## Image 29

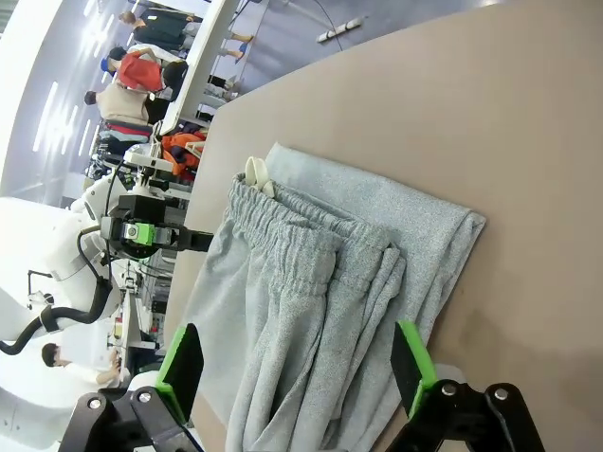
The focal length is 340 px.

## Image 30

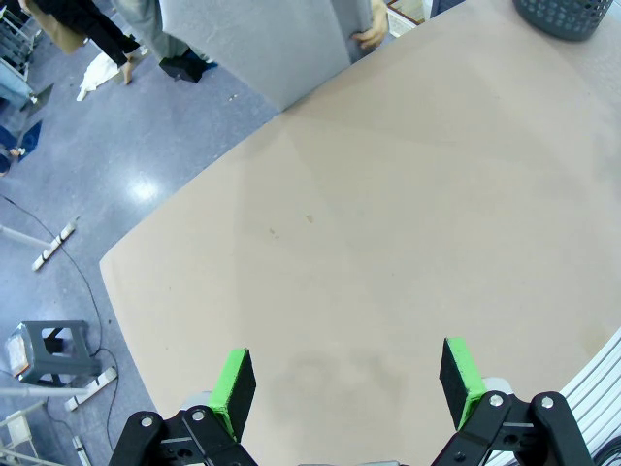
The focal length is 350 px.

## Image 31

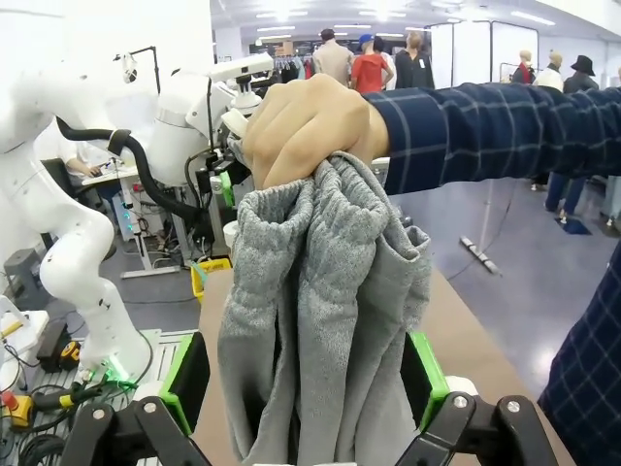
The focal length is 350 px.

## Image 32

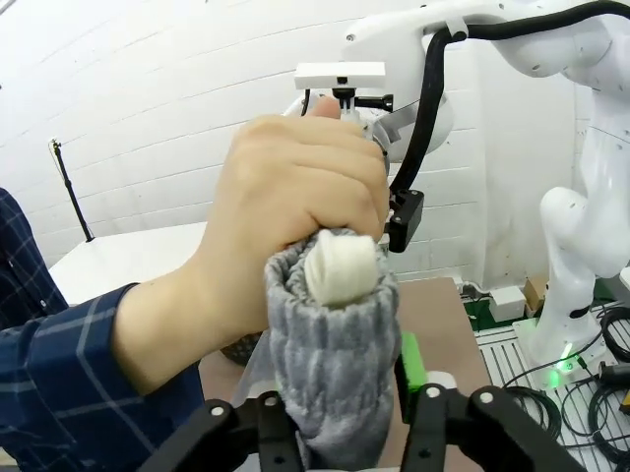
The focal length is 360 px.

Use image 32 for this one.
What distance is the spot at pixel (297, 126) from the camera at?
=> 17.4 centimetres
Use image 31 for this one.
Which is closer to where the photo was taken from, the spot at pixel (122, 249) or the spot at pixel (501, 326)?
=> the spot at pixel (501, 326)
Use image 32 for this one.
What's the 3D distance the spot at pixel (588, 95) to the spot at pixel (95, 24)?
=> 258.9 centimetres
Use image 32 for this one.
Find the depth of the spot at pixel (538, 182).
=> 153.6 centimetres
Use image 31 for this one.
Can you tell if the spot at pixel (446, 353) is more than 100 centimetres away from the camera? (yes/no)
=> no
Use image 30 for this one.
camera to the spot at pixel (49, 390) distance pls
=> 123.5 centimetres
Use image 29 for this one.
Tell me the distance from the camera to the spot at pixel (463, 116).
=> 19.8 centimetres
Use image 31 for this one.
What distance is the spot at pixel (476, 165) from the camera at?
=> 27.7 centimetres
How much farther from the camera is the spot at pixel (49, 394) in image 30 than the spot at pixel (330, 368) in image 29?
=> 102.5 centimetres
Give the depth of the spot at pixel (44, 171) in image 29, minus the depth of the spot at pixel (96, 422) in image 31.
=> 420.2 centimetres
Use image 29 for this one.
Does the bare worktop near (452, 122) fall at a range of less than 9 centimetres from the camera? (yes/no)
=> no
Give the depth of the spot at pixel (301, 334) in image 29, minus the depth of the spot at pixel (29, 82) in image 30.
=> -238.4 centimetres
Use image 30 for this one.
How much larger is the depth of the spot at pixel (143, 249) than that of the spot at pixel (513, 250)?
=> 14.8 centimetres
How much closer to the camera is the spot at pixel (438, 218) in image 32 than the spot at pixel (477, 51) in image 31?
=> 261.7 centimetres
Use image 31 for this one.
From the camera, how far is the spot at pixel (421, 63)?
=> 382.8 centimetres
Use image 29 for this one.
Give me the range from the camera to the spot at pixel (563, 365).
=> 11.7 centimetres
